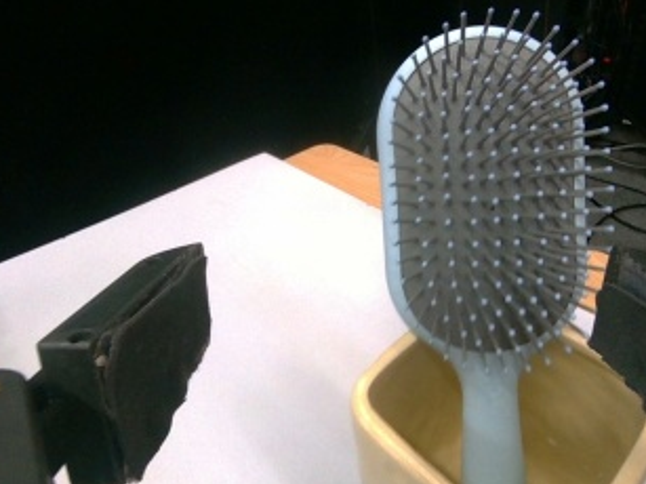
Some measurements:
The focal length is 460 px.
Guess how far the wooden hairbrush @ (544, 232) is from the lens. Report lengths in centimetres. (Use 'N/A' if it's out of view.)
N/A
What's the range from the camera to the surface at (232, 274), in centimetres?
40.2 centimetres.
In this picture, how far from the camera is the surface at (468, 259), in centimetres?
14.5 centimetres.
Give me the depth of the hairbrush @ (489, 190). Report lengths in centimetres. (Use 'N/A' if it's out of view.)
14.1 centimetres.
